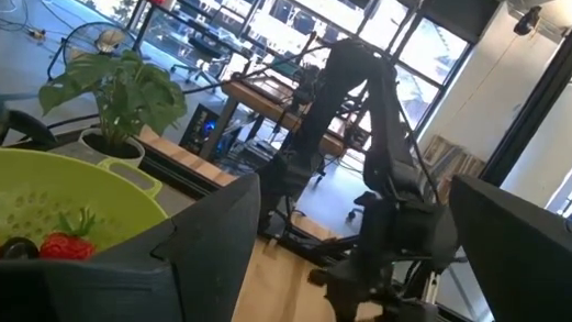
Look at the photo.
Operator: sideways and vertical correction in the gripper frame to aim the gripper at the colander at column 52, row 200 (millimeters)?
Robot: left: 258 / down: 113
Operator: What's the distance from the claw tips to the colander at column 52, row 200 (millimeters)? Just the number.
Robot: 331
